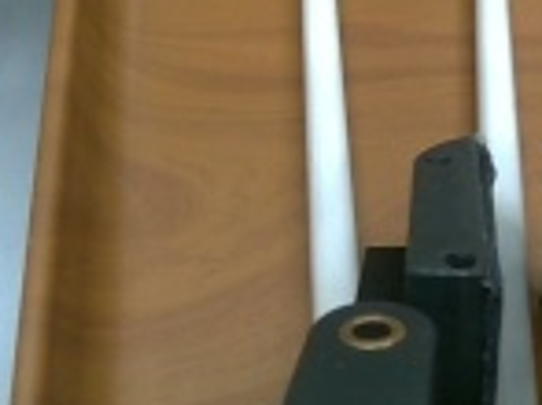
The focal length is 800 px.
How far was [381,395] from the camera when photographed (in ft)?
0.202

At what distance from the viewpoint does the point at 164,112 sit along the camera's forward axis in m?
0.126

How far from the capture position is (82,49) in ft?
0.402

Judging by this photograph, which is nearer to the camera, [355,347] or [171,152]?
[355,347]

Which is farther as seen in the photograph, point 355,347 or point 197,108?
point 197,108

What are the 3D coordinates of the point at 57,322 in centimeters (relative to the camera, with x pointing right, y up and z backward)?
(-2.4, -1.4, -10.2)

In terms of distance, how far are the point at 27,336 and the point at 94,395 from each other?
0.48 inches

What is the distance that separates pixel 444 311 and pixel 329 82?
59mm

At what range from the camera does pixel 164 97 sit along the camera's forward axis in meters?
0.127

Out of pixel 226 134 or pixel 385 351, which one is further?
pixel 226 134

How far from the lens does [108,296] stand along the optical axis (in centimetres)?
11.1

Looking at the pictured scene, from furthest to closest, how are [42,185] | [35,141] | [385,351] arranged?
[35,141] → [42,185] → [385,351]

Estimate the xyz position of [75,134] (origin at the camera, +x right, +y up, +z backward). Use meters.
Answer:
(-0.026, 0.009, -0.115)

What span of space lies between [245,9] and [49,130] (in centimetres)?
4.1

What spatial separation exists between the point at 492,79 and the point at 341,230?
3.9 cm

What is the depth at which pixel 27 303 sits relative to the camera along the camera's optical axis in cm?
9.9

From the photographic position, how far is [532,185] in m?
0.102

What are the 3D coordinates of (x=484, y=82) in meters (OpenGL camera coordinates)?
(0.034, 0.019, -0.124)

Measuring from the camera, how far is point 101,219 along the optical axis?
11.5 centimetres

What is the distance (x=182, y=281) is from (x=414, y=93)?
46 mm

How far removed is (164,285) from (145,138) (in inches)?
0.94

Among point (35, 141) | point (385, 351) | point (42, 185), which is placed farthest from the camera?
point (35, 141)

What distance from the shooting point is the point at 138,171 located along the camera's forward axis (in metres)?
0.120
